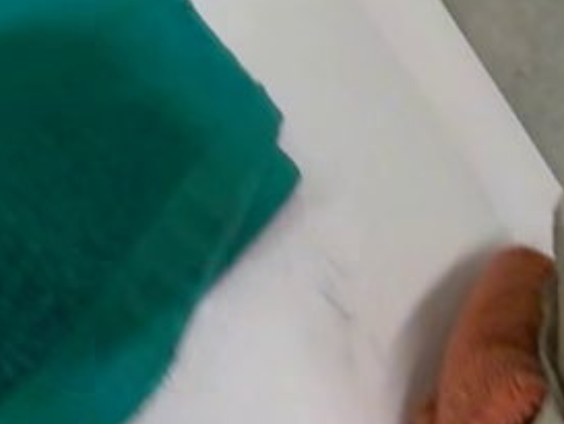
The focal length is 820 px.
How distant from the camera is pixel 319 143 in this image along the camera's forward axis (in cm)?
34.4

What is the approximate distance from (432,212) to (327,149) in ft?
0.274

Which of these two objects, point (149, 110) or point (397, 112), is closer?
point (149, 110)

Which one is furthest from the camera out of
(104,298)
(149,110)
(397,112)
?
(397,112)

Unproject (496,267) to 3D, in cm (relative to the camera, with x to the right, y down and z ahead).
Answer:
(9.4, 2.5, 36.5)

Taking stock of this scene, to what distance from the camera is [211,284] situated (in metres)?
0.245

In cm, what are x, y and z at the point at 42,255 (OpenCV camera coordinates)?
(-5.8, 1.1, 19.5)

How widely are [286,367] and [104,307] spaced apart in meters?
0.072

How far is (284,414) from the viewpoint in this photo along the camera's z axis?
0.243 m

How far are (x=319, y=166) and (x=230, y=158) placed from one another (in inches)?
2.66

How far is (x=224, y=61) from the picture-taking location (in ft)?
0.997

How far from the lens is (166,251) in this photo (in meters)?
0.232

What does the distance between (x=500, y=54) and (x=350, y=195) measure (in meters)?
0.334

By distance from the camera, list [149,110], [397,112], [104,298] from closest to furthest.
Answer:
[104,298]
[149,110]
[397,112]

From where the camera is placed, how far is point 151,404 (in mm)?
205

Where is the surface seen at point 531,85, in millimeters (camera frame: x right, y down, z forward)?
(186, -94, 626)

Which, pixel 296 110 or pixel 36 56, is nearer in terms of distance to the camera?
pixel 36 56

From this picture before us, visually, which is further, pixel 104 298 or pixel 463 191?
pixel 463 191

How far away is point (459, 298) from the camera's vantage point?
0.379m

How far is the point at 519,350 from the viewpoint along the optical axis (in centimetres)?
27.8

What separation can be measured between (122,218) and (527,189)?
39.7 cm

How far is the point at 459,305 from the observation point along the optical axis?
37.6 cm
